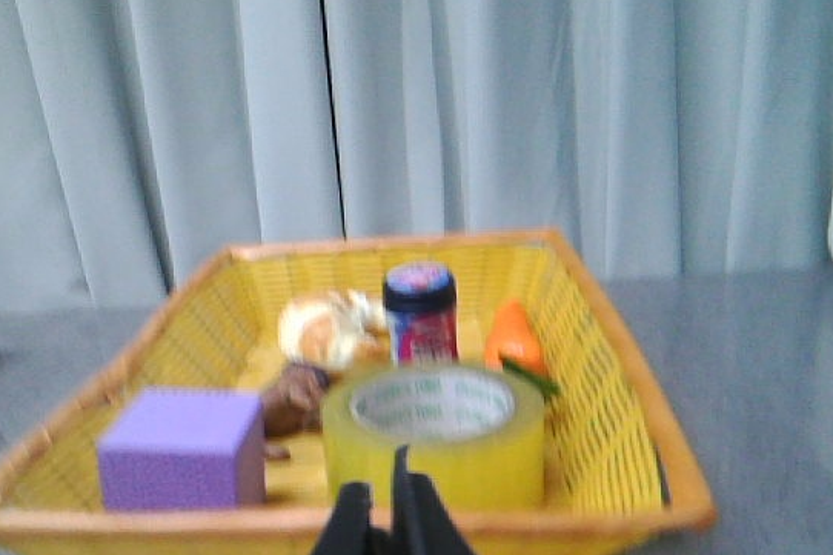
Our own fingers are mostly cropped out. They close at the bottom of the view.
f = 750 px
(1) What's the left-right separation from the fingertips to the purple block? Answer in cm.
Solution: 8.7 centimeters to the left
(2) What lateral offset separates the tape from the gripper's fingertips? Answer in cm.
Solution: 3.9 centimeters to the right
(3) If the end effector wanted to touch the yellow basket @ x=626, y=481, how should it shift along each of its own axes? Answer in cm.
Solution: 10.3 centimeters to the right / 10.3 centimeters down / 18.3 centimeters forward
